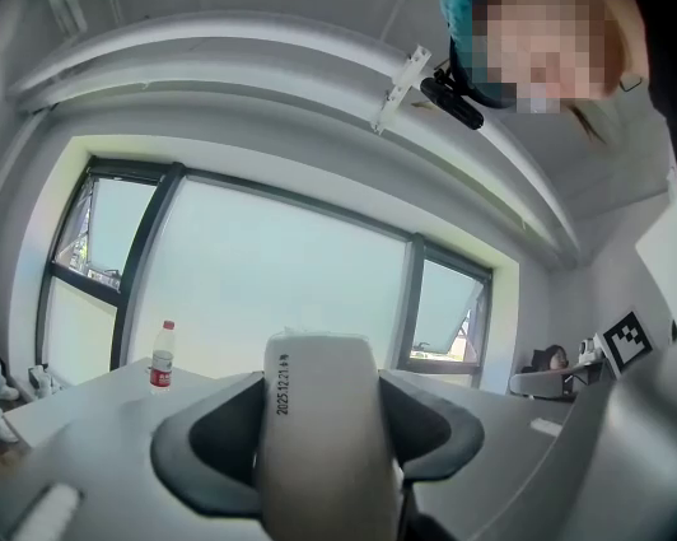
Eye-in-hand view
1. I wonder if the bottle at pixel (163, 355) is further away from the camera than the point at (243, 204).
1) No
2) Yes
1
2. What's the 3D distance the point at (356, 304) to the bottle at pixel (163, 355)?
1) 2.278 metres
2) 0.672 metres
3) 1.517 metres
4) 1.010 metres
4
3. For this image, is the camera closer to the point at (230, 140) or not, when compared with the point at (489, 227)?
1) No
2) Yes
2
4. Can you tell if the point at (262, 313) is closer to the camera than the point at (356, 304)?
1) No
2) Yes
2
5. How much distance separates the camera from the point at (195, 284)?
1) 0.908 metres
2) 0.290 metres
3) 0.514 metres
4) 0.164 metres
1
6. The point at (185, 273) — depth?
1) 1.257 metres
2) 0.898 metres
3) 2.465 metres
4) 1.760 metres
2
